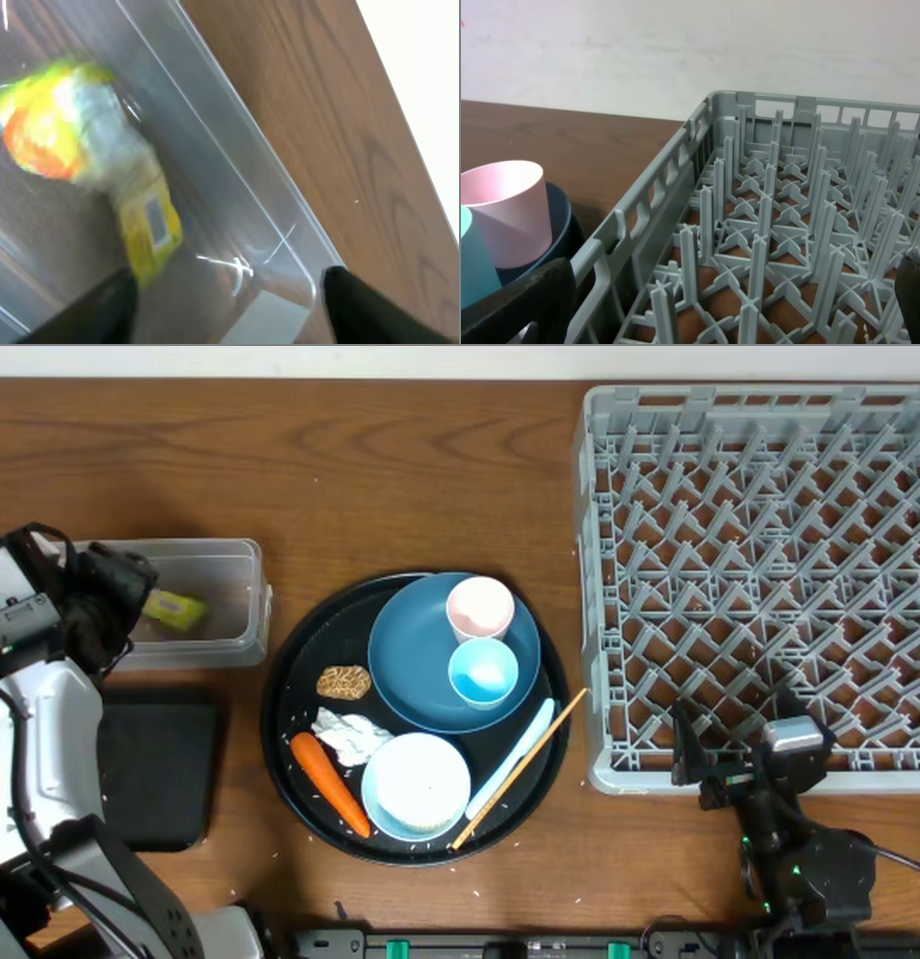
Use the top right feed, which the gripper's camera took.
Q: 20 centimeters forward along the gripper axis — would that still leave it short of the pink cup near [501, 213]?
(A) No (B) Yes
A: (A) No
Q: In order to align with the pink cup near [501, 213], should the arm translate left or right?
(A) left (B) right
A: (A) left
